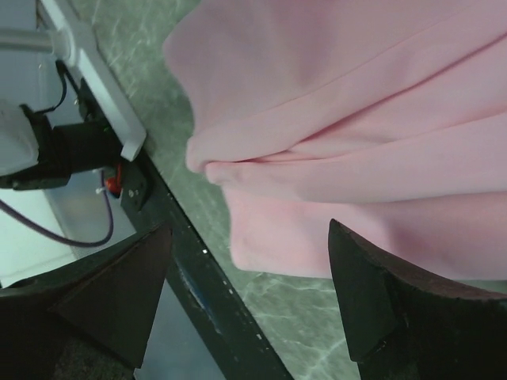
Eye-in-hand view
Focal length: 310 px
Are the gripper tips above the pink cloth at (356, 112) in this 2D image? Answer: No.
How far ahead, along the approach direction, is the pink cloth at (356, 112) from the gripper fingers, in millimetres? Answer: 69mm more.
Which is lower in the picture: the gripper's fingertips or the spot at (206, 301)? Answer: In the picture, the spot at (206, 301) appears lower than the gripper's fingertips.
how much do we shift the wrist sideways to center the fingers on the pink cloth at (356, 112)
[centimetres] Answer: My estimate is 6.1cm to the right.
